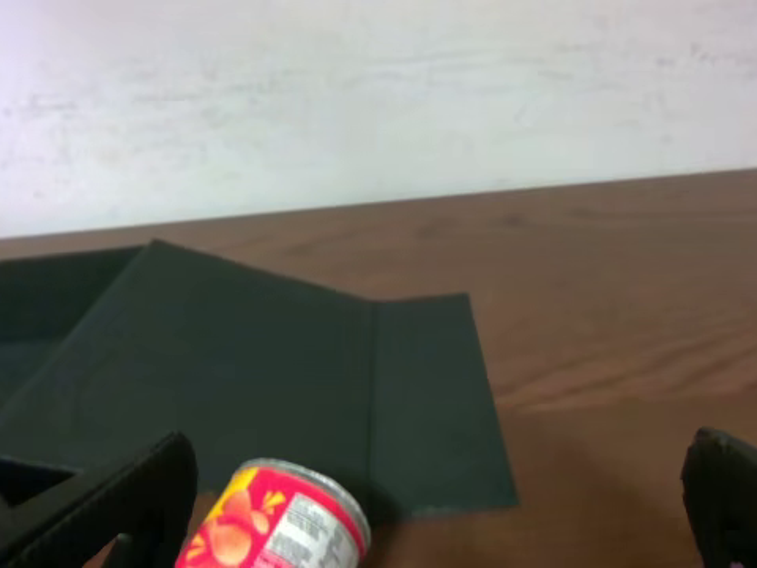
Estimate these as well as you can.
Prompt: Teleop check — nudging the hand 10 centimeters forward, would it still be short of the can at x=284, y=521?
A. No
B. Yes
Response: A. No

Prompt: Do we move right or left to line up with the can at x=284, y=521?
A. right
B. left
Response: B. left

